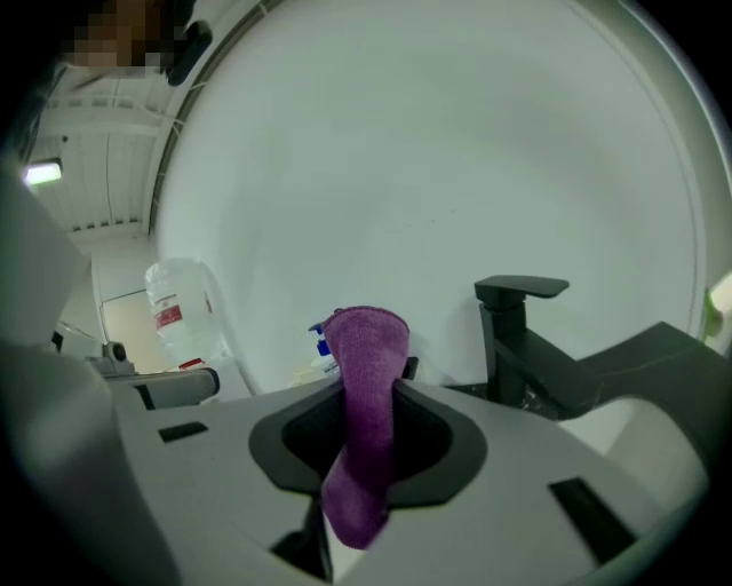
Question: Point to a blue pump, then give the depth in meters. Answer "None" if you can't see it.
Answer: (320, 342), 0.30 meters

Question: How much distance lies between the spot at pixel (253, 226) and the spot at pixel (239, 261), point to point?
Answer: 0.13 meters.

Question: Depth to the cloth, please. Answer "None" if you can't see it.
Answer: 0.08 meters.

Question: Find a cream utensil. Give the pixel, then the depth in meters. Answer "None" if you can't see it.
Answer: None

